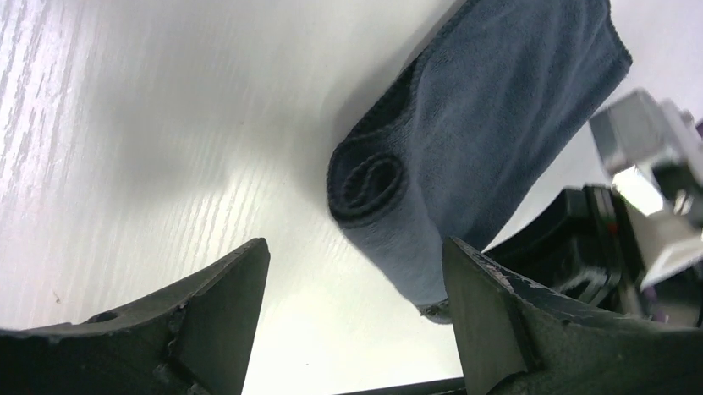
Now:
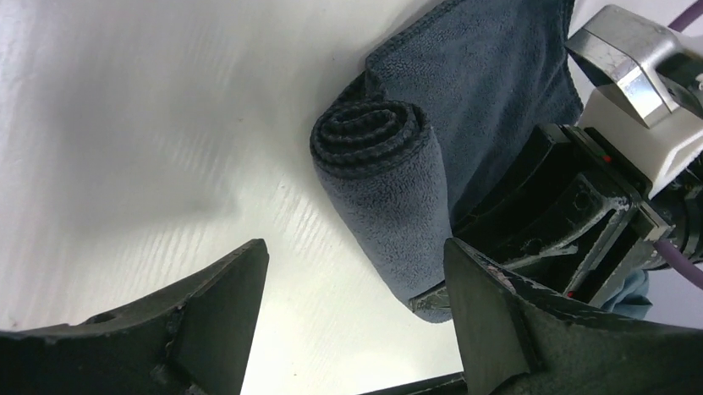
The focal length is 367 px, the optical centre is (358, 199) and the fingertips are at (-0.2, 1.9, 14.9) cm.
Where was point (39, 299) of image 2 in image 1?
[77, 277]
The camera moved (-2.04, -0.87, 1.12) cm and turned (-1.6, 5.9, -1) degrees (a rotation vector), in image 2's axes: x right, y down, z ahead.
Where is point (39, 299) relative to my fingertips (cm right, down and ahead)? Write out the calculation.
Same point in image 1: (77, 277)
Lens distortion: small
Without the rotation = (77, 277) rotated by (1.6, -5.9, 1) degrees = (12, 267)
Disparity in y = 267 - 299 = -32 px
Pixels from centre = 267 - 199 = 68 px
Depth = (focal length × move down - pixels from centre × move ahead) / disparity = (367 × (-0.87) - 68 × 1.12) / (-32) = (-319.29 - 76.16) / (-32) = -395.45 / (-32) = 12.4 cm
Right of the camera ≈ -11.0 cm
Down from the camera ≈ 3.4 cm
Offset = (right, down, depth) - fingertips = (-11.0, 3.4, 12.4) - (-0.2, 1.9, 14.9) = (-10.8, 1.5, -2.5) cm
Between the fingers? no
